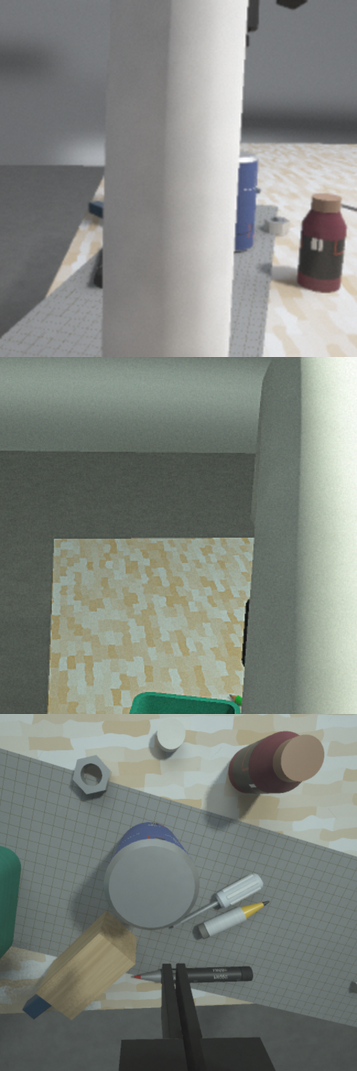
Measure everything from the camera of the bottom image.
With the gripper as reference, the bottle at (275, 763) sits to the right.
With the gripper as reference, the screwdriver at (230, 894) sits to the right.
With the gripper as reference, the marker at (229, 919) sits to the right.
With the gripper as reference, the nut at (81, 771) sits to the left.
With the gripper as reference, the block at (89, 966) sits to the left.
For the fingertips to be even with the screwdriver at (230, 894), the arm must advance 20 centimetres.
